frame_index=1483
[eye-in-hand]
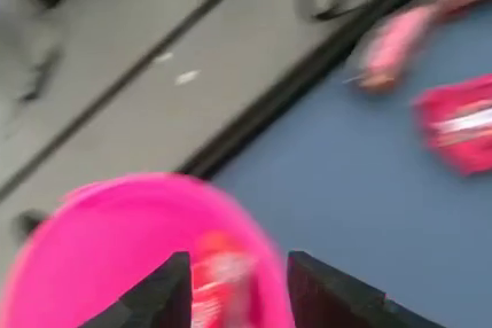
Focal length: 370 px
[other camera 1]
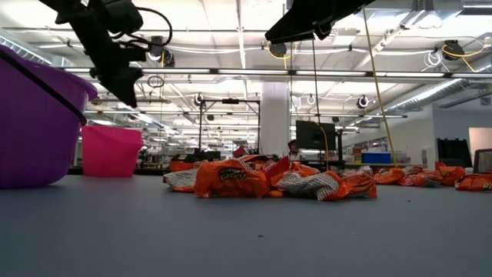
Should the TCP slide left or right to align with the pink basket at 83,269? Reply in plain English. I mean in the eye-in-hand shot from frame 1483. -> Hmm, left.
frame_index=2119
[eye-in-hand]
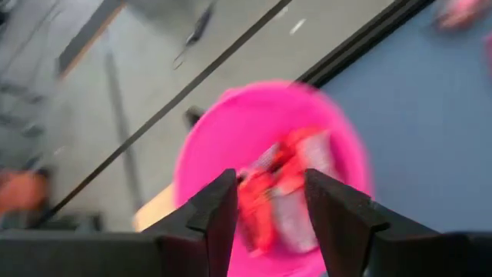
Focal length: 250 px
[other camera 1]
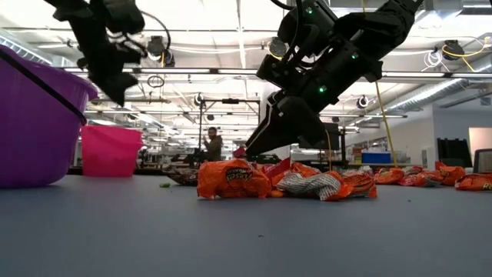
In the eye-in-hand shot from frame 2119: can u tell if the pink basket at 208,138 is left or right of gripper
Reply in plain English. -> Left, judging by the image.
